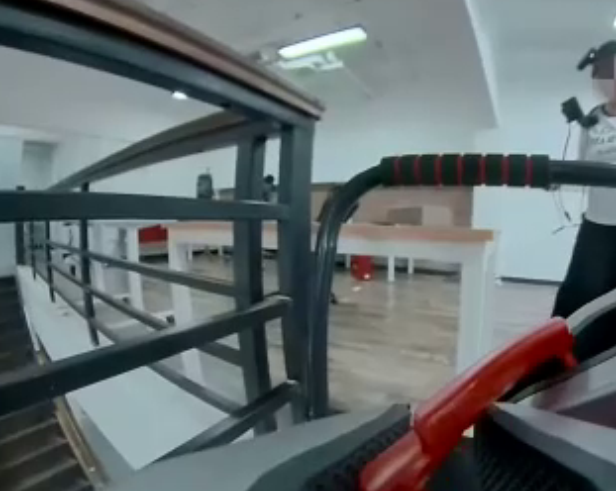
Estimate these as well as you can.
- For the point at 349,56 and the point at 381,20, how much farther from the camera is the first?
- 0.99 m.
